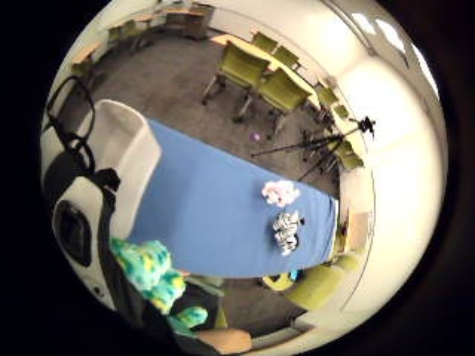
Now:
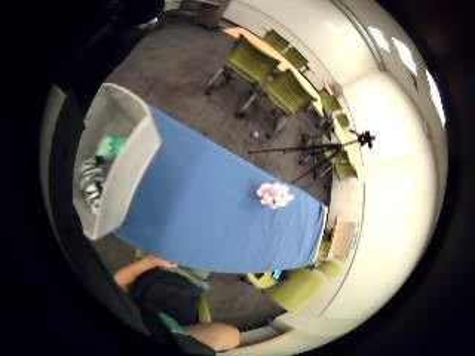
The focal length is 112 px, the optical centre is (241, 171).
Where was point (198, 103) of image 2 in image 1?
[196, 113]
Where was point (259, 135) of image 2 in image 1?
[259, 137]
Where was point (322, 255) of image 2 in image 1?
[338, 250]
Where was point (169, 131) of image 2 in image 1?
[169, 140]
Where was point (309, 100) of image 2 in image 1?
[305, 96]
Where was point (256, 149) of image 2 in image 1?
[258, 151]
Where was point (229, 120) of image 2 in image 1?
[229, 127]
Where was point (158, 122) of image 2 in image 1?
[156, 132]
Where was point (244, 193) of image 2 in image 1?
[249, 194]
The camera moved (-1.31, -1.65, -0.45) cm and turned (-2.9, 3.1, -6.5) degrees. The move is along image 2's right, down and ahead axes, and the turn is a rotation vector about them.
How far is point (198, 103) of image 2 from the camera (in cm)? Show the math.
Same point in image 1: (196, 113)
Lens distortion: too large to triangulate
Depth ~ 124.5 cm
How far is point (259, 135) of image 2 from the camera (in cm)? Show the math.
Same point in image 1: (259, 137)
Lens distortion: small
Corrected for the turn = (259, 137) rotated by (2.9, -3.1, 6.5) degrees = (257, 133)
Shift in x = 257 - 259 = -2 px, too small to triangulate
Depth ~ 160.4 cm
